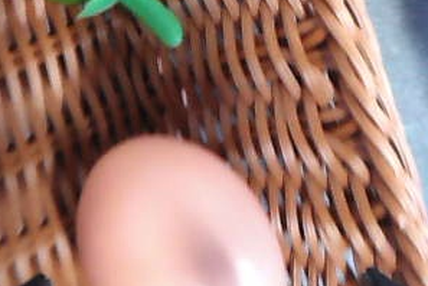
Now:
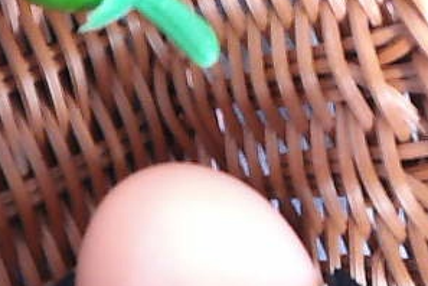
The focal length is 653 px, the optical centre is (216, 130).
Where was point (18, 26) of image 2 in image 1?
[25, 19]
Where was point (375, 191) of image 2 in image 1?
[304, 149]
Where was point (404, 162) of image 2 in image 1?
[324, 125]
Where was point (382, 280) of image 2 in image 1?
[310, 222]
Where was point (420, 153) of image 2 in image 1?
[335, 117]
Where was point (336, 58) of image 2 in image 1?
[272, 45]
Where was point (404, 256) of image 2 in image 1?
[326, 201]
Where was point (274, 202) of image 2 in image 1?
[227, 164]
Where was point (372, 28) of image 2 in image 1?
[298, 21]
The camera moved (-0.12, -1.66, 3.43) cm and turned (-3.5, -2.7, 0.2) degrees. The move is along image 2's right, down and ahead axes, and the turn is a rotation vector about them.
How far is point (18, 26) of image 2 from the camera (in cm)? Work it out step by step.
Match in image 1: (25, 19)
Lens distortion: small
Corrected for the turn = (25, 19) rotated by (3.5, 2.7, -0.2) degrees = (55, -20)
Parallax in y = -20 - 26 = -46 px
Pixels from centre = -20 - 130 = -150 px
Depth = (focal length × move down - pixels from centre × move ahead) / parallax = (653 × (-1.66) - (-150) × 3.43) / (-46) = (-1083.98 - (-514.5)) / (-46) = -569.48 / (-46) = 12.4 cm
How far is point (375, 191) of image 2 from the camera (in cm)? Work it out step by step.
Match in image 1: (304, 149)
Lens distortion: small
Corrected for the turn = (304, 149) rotated by (3.5, 2.7, -0.2) degrees = (336, 109)
Parallax in y = 109 - 191 = -82 px
Pixels from centre = 109 - 130 = -21 px
Depth = (focal length × move down - pixels from centre × move ahead) / parallax = (653 × (-1.66) - (-21) × 3.43) / (-82) = (-1083.98 - (-72.03)) / (-82) = -1011.95 / (-82) = 12.3 cm
